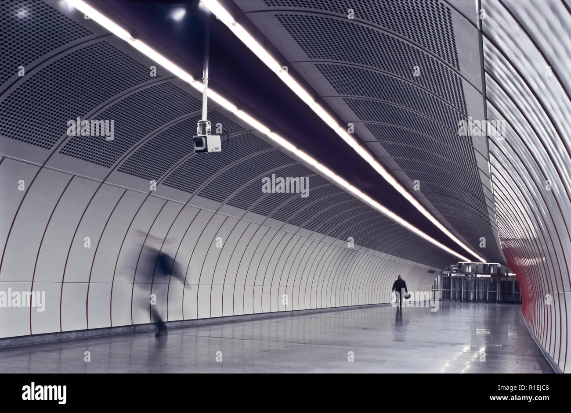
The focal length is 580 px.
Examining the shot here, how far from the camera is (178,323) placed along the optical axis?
21500 millimetres

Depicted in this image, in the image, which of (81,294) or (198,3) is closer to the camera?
(198,3)

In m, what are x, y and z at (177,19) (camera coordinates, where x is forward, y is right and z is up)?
(10.98, -2.06, 3.56)

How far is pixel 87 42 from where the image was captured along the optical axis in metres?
10.6

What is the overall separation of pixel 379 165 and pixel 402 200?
9613mm

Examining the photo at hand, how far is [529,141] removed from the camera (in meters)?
10.0

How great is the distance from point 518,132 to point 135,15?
274 inches

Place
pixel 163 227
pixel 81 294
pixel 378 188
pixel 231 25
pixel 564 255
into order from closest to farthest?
pixel 231 25 < pixel 564 255 < pixel 81 294 < pixel 163 227 < pixel 378 188

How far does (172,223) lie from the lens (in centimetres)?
2042

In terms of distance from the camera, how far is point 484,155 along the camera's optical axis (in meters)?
13.8

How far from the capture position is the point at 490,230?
1248 inches

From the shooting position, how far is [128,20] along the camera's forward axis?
9711 millimetres

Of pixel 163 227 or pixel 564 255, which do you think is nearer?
pixel 564 255

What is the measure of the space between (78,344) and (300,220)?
15605 millimetres

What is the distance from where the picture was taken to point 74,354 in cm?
1305

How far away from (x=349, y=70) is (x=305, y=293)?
24.4 metres

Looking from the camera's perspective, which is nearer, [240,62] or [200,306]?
[240,62]

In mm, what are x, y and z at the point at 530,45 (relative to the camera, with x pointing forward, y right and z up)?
(6637, 2808, 1844)

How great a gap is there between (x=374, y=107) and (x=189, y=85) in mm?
4434

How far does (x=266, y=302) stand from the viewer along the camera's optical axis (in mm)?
29438

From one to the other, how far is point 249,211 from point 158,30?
47.4ft

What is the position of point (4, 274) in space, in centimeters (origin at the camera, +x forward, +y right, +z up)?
(1375, -668, -162)

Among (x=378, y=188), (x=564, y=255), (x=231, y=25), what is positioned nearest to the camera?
(x=231, y=25)
